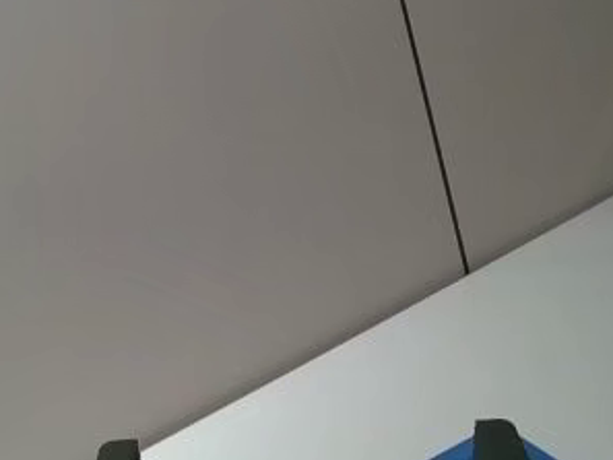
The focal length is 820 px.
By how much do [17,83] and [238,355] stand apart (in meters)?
0.244

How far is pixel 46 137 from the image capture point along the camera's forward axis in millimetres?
490

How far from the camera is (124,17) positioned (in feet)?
1.636

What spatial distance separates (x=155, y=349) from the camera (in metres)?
0.555

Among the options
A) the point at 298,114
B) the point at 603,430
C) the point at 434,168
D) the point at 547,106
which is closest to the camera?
the point at 603,430

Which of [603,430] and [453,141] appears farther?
[453,141]

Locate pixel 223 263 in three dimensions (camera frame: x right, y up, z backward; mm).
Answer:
(-58, -22, -567)

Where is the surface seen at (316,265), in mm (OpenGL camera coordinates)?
(7, -25, -604)

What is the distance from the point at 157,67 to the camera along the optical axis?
51.5cm

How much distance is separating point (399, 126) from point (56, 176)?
0.843 feet

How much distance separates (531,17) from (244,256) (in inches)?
11.98

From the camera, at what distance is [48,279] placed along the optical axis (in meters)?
0.508

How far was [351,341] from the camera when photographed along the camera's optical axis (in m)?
0.620

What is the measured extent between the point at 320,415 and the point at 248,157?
179mm

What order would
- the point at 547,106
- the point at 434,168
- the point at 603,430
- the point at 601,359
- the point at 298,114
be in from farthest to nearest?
the point at 547,106 > the point at 434,168 > the point at 298,114 > the point at 601,359 > the point at 603,430

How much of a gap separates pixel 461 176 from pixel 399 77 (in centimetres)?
10.0

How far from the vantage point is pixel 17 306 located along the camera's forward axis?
1.646 ft

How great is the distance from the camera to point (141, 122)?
518 mm

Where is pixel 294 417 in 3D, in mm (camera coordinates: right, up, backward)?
(-9, -124, -548)

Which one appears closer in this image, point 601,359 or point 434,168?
point 601,359

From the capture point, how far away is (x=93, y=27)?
0.491 meters

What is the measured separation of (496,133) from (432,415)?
255mm

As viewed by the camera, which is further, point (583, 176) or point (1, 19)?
point (583, 176)
